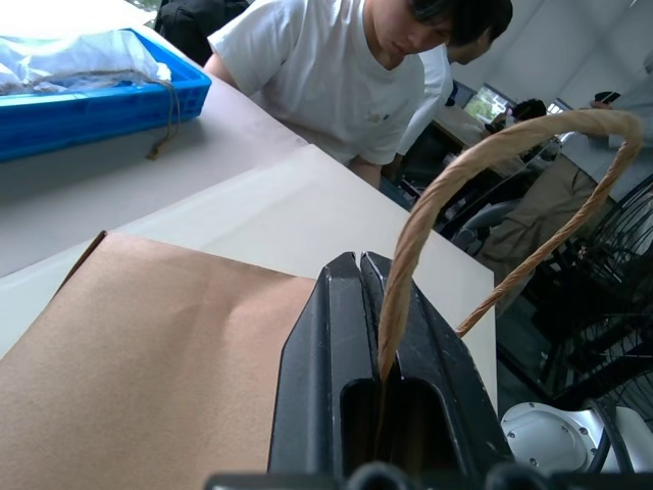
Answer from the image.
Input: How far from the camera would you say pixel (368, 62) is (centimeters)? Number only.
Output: 81.1
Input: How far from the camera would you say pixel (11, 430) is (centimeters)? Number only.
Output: 18.1
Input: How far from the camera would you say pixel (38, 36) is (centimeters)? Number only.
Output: 34.5
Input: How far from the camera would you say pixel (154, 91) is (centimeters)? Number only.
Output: 42.2
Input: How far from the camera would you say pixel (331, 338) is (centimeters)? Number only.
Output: 6.3
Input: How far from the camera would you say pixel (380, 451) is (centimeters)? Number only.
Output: 6.2
